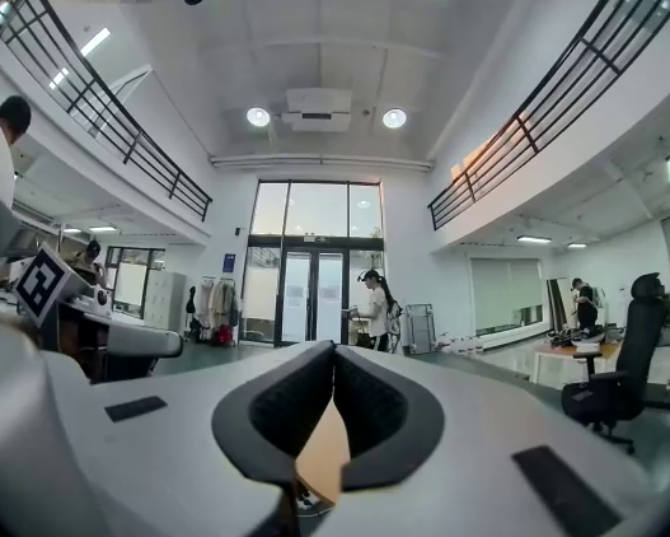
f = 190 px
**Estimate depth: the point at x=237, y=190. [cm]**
443

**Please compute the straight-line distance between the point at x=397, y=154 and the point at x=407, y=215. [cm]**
174

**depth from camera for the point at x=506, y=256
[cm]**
441

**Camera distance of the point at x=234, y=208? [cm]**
436

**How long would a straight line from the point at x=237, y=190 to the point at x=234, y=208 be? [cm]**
52

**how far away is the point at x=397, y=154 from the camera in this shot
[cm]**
447

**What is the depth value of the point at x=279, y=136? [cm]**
431

